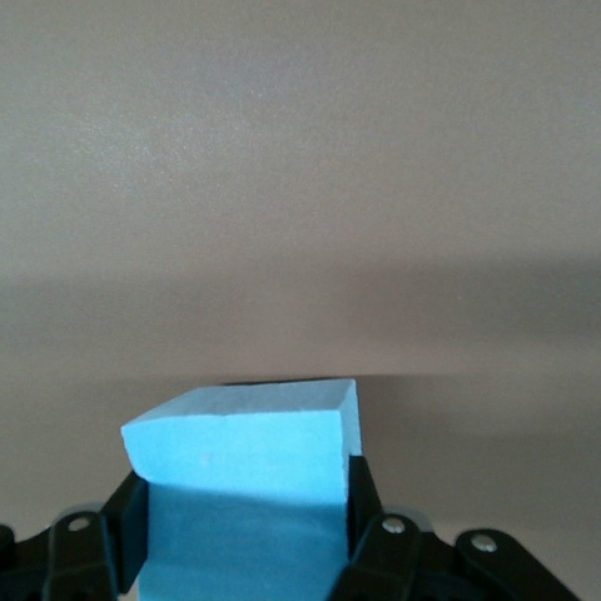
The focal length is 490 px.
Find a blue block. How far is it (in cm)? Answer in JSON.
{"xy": [244, 463], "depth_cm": 13.0}
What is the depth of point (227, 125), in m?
0.182
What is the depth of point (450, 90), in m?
0.167
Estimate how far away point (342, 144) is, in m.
0.176
